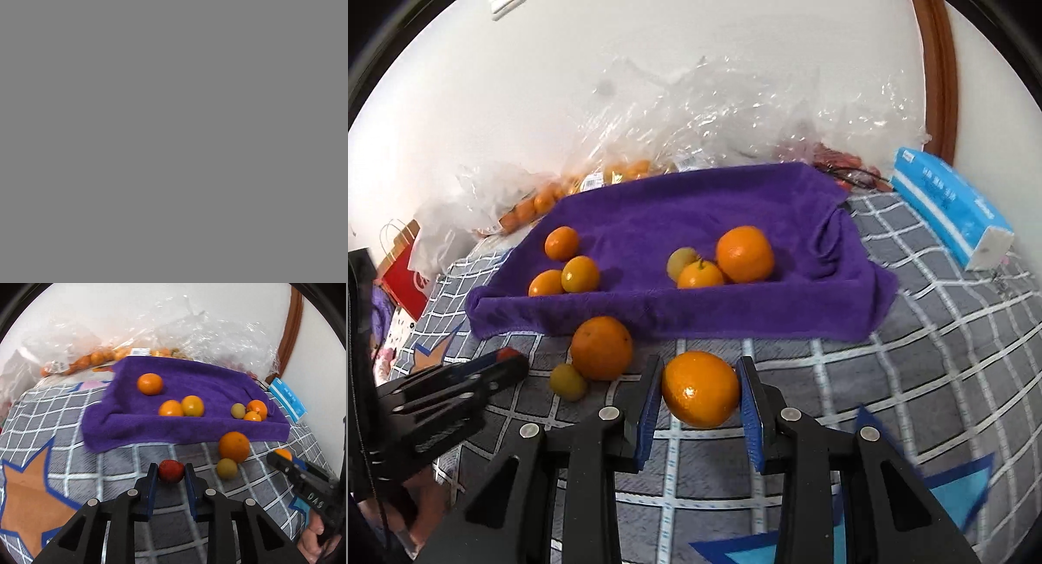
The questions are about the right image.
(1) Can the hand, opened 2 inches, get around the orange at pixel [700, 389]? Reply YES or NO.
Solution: YES
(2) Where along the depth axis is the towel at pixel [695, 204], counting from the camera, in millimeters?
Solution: Around 293 millimeters.
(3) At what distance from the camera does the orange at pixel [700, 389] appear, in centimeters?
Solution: Estimated at 9.7 centimeters.
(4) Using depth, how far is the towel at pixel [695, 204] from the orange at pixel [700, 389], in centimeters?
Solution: About 24.1 centimeters.
